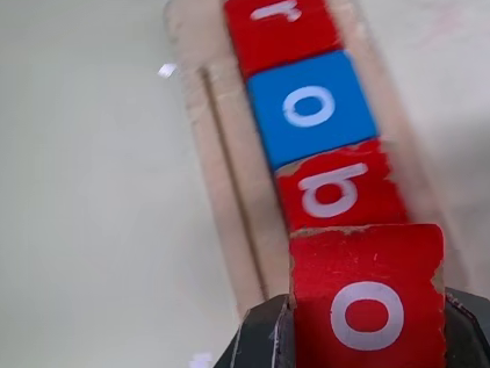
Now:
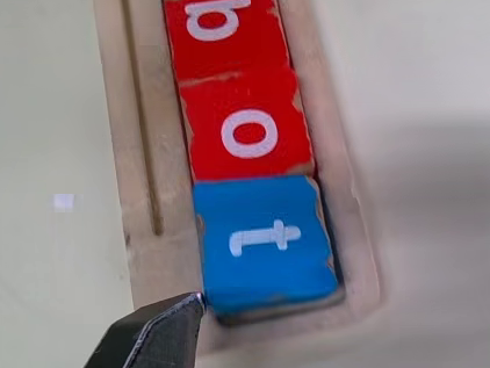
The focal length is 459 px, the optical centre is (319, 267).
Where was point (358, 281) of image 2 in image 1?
out of view
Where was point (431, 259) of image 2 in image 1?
out of view
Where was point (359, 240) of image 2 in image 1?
out of view
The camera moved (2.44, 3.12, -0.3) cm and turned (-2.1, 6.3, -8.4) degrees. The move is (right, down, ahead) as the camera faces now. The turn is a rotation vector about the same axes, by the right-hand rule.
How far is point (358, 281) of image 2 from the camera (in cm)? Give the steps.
In image 1: out of view, so can't triangulate
Depth ≈ 11.3 cm
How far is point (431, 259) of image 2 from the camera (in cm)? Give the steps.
In image 1: out of view, so can't triangulate
Depth ≈ 11.5 cm
